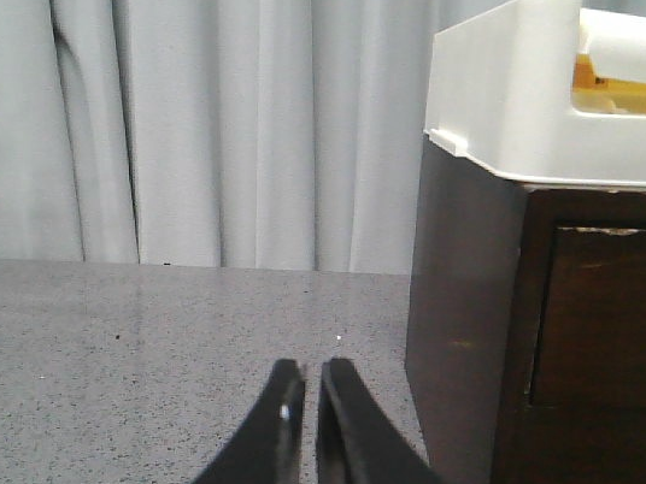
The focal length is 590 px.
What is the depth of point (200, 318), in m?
0.618
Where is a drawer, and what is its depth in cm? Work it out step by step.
Position in the image: (616, 347)
Edge pixels: (613, 405), (620, 228)
Apparent size = √((620 - 613)² + (405 - 228)²) = 177 px
True size ≈ 7.6 cm
Depth = focal length × true size / apparent size = 590 × 7.6 / 177 = 25.3 cm
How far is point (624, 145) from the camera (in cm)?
23.1
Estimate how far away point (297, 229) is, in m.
0.766
